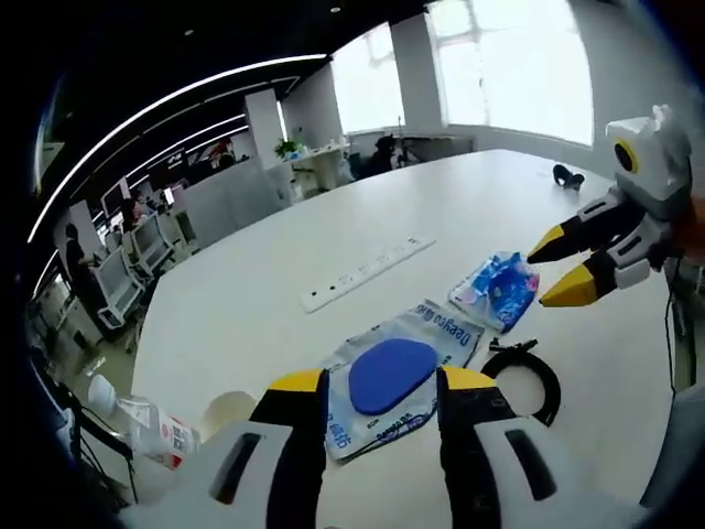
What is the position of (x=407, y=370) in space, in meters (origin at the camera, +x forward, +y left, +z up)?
(0.241, -0.036, -0.110)

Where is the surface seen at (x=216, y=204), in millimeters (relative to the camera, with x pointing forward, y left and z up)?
(860, 727, 309)

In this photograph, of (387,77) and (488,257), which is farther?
(387,77)

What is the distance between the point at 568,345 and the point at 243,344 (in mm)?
476

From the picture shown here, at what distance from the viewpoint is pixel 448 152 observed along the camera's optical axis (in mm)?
2071

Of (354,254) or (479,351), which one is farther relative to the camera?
(354,254)

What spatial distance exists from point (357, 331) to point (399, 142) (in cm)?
277.5

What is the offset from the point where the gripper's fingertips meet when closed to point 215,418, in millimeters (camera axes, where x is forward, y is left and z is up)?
(24, 148, -88)

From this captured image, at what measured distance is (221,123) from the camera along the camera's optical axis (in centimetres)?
398.3

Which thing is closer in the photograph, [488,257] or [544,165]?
[488,257]

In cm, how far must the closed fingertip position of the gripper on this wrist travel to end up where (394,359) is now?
14.2

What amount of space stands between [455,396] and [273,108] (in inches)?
241.95

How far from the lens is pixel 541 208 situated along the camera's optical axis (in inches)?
21.42

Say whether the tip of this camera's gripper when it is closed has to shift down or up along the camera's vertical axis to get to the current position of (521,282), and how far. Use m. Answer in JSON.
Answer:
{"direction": "up", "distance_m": 0.033}

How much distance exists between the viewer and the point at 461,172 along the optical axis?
0.911 m

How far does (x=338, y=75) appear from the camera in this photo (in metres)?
3.097

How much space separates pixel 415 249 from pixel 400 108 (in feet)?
10.334

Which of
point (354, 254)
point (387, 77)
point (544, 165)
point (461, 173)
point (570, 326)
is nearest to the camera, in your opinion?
point (570, 326)

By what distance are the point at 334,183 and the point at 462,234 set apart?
3.438 meters

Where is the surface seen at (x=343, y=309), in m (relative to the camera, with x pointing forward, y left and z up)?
(0.353, 0.048, -0.057)

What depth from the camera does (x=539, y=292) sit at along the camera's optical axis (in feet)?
1.002

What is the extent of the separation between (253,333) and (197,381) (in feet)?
0.438

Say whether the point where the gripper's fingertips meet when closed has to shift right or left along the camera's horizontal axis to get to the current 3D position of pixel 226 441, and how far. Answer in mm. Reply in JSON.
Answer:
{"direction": "left", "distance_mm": 42}

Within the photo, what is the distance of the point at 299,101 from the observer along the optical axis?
173.97 inches

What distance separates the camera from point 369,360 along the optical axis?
0.257 metres

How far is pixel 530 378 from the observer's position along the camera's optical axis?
0.204 metres

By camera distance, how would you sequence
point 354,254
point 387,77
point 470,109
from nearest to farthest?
point 354,254 < point 470,109 < point 387,77
